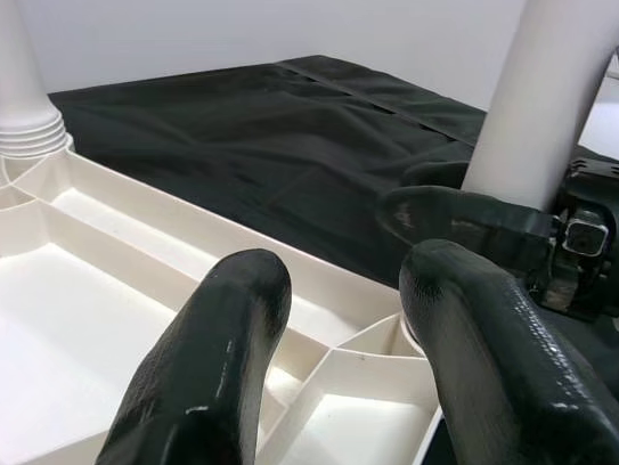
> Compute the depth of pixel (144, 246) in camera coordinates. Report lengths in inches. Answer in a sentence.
The estimated depth of pixel (144, 246) from the camera is 12.2 in.
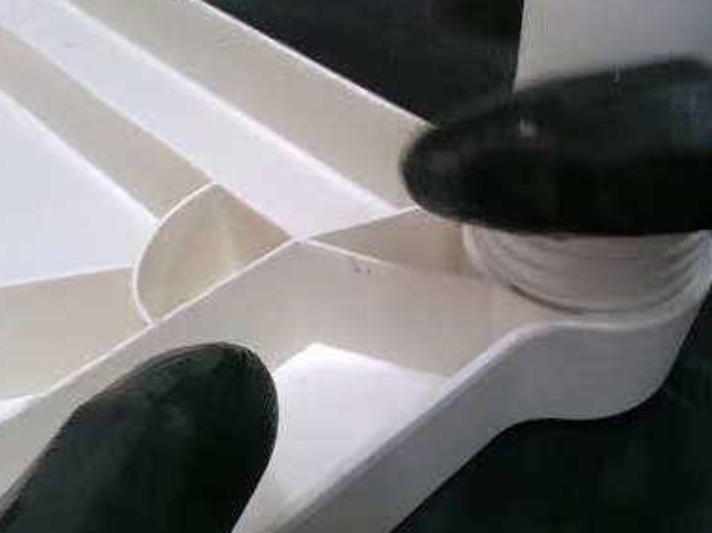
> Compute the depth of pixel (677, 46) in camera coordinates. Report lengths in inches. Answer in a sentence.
The estimated depth of pixel (677, 46) from the camera is 4.6 in.
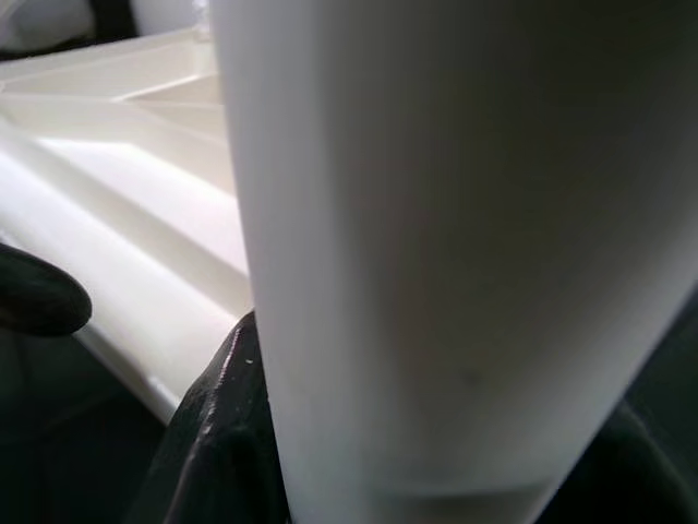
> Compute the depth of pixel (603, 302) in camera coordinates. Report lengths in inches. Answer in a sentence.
The estimated depth of pixel (603, 302) from the camera is 2.7 in.
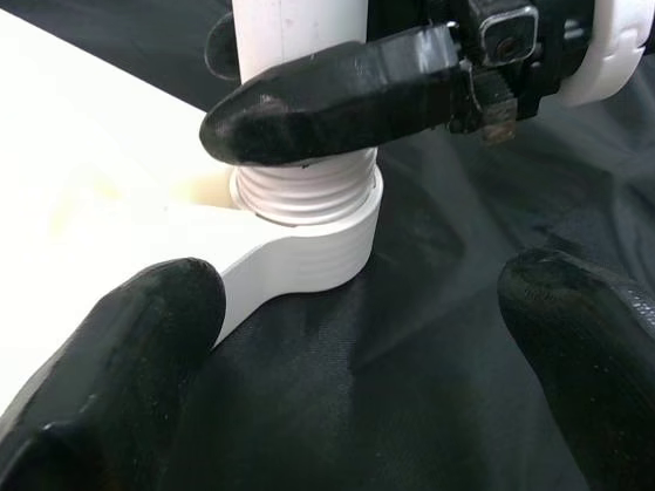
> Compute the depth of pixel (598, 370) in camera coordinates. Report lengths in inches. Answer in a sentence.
The estimated depth of pixel (598, 370) from the camera is 2.7 in.
